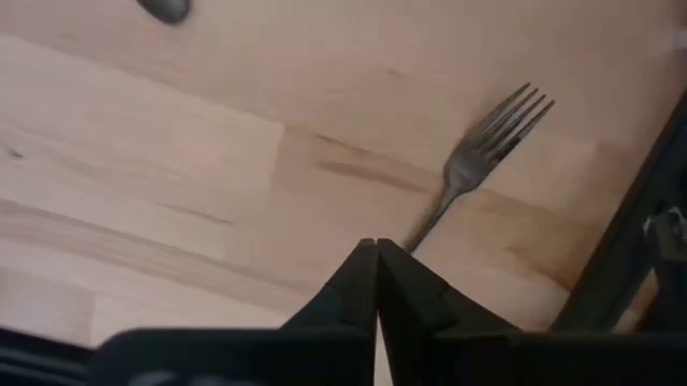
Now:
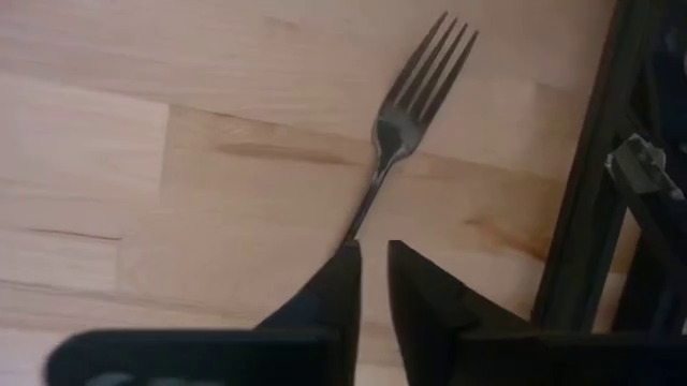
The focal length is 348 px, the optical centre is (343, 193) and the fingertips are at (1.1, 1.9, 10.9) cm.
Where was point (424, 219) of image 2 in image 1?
[474, 242]
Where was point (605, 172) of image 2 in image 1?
[641, 232]
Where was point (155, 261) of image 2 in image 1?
[255, 242]
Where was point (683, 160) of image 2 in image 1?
out of view
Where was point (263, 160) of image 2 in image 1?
[352, 178]
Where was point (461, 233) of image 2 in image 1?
[501, 257]
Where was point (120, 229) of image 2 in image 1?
[233, 215]
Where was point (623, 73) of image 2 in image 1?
[679, 150]
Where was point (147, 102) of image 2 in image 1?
[267, 121]
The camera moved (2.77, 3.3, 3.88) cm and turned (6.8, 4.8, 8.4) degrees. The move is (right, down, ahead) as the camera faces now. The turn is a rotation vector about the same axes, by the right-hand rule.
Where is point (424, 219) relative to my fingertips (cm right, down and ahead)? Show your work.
Same point in image 1: (474, 242)
Lens distortion: small
With the camera's turn undone = (474, 242) rotated by (-6.8, -4.8, -8.4) degrees = (453, 265)
Shift in y = 265 - 219 = 46 px
Pixels from centre = 265 - 193 = 72 px
Depth = (focal length * move down - pixels from centre * move ahead) / shift = (348 * 3.3 - 72 * 3.88) / 46 = (1148.4 - 279.36) / 46 = 869.04 / 46 = 18.9 cm
Right of the camera = (x - centre x) * depth / focal length = (424 - 343) * 18.9 / 348 = 4.4 cm
Down from the camera = (y - centre y) * depth / focal length = (219 - 193) * 18.9 / 348 = 1.4 cm
Offset = (right, down, depth) - fingertips = (4.4, 1.4, 18.9) - (1.1, 1.9, 10.9) = (3.3, -0.5, 8.0) cm
Between the fingers? no
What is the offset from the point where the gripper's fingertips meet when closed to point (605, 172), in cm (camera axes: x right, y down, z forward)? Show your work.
Same point in image 1: (641, 232)
Lens distortion: small
With the camera's turn undone = (641, 232) rotated by (-6.8, -4.8, -8.4) degrees = (602, 230)
Shift in y = 230 - 172 = 58 px
Pixels from centre = 230 - 193 = 37 px
Depth = (focal length * move down - pixels from centre * move ahead) / shift = (348 * 3.3 - 37 * 3.88) / 58 = (1148.4 - 143.56) / 58 = 1004.84 / 58 = 17.3 cm
Right of the camera: about 13.2 cm
Down from the camera: about -1.1 cm
Offset = (right, down, depth) - fingertips = (13.2, -1.1, 17.3) - (1.1, 1.9, 10.9) = (12.1, -3.0, 6.4) cm
Between the fingers? no
